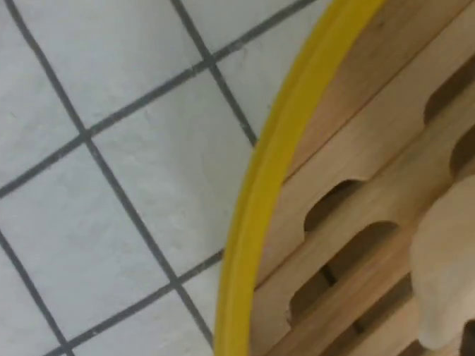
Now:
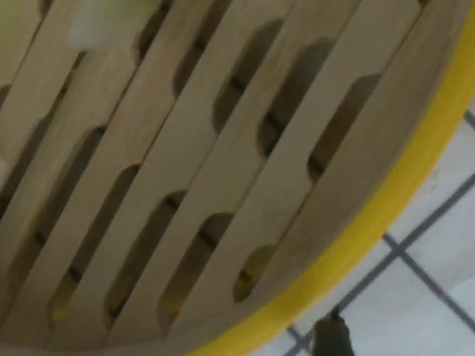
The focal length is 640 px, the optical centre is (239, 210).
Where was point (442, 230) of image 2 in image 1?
out of view
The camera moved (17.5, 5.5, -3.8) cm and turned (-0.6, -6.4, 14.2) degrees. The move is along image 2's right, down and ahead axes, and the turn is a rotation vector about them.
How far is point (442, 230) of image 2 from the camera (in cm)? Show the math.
Match in image 1: out of view, so can't triangulate
Depth ~ 19.7 cm
